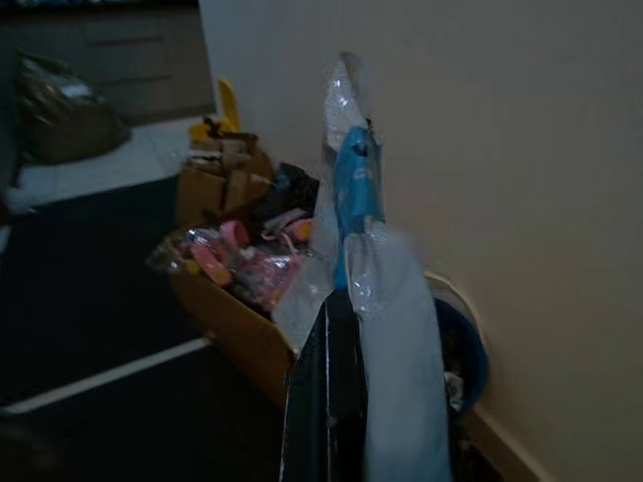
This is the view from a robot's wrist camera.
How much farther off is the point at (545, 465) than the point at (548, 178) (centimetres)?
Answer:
17.8
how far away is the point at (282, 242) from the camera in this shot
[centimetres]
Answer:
93.8
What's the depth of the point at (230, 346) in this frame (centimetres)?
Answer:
98.7
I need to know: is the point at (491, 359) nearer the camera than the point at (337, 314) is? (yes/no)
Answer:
no
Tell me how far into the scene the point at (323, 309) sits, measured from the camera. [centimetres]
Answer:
8.3
